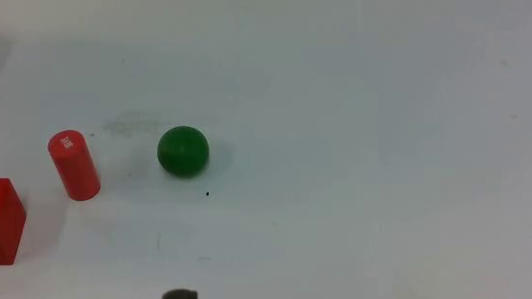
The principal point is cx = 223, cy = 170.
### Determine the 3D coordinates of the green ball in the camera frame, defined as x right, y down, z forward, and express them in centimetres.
-3.4, -2.0, 48.6

